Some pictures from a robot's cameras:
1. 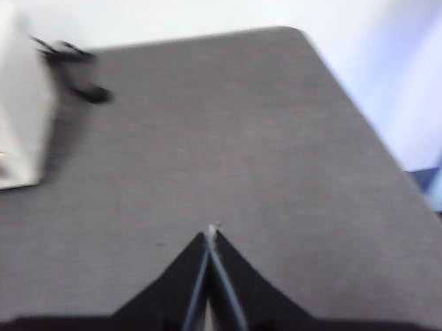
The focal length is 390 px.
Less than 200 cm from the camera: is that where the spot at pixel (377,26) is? Yes
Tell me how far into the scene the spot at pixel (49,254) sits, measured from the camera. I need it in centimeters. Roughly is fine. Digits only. 50
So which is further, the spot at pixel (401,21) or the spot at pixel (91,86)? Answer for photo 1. spot at pixel (401,21)
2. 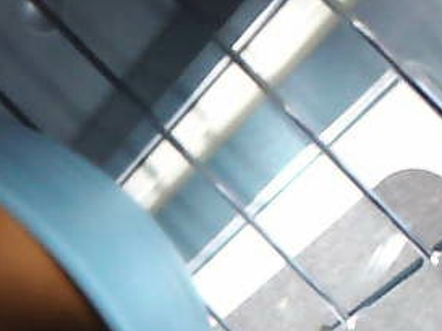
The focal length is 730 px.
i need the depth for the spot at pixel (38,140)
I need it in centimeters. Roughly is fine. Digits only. 12
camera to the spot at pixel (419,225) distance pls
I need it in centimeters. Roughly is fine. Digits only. 22
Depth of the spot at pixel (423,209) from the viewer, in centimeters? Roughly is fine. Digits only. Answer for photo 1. 56
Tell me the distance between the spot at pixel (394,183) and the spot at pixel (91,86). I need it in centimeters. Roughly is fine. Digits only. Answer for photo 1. 54
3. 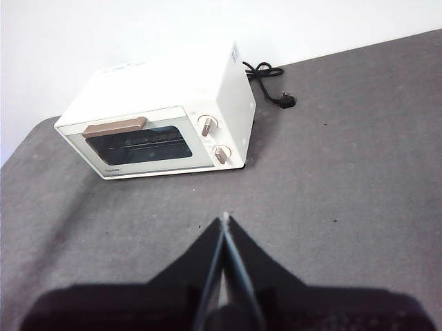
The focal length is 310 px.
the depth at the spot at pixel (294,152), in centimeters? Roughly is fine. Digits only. 65
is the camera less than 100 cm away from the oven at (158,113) Yes
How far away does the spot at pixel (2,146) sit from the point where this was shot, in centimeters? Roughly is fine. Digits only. 120
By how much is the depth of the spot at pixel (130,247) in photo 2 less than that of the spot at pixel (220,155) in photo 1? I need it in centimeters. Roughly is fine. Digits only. 51
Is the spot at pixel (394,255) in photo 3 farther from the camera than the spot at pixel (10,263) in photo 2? Yes
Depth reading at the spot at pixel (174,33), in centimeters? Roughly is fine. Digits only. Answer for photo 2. 21
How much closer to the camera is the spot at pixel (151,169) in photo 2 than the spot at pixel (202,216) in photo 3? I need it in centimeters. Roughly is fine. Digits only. 40
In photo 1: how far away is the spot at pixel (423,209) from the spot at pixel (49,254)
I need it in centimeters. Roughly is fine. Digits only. 51
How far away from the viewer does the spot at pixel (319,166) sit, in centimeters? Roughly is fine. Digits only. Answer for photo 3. 61
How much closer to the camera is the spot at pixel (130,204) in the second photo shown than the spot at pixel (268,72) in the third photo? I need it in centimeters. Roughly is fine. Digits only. 75
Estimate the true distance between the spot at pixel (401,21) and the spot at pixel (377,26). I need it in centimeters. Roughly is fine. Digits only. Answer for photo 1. 6
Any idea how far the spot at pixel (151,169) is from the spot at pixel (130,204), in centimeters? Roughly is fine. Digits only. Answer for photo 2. 9
